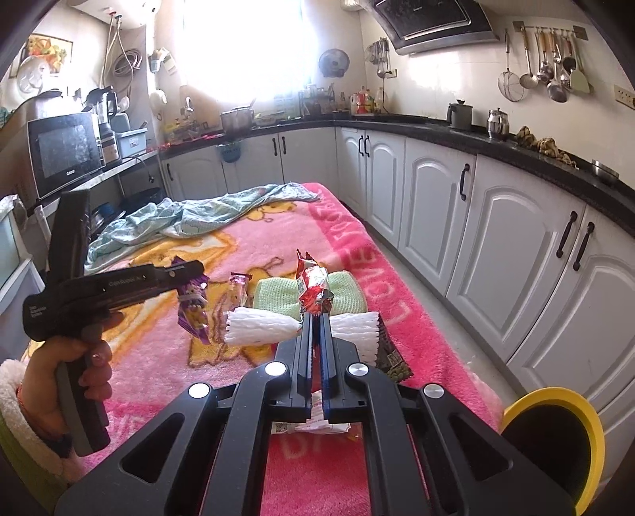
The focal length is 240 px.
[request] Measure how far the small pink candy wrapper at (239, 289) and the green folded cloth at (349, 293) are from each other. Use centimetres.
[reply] approx. 15.4 centimetres
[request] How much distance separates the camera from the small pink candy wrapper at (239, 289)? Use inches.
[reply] approx. 12.9 inches
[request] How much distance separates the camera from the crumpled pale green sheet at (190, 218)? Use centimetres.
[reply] approx. 52.4 centimetres
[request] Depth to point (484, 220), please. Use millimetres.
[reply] approx. 627 millimetres
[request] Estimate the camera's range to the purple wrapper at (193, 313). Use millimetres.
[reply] approx. 211 millimetres
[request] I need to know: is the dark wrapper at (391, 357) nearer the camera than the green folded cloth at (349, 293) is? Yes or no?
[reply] yes
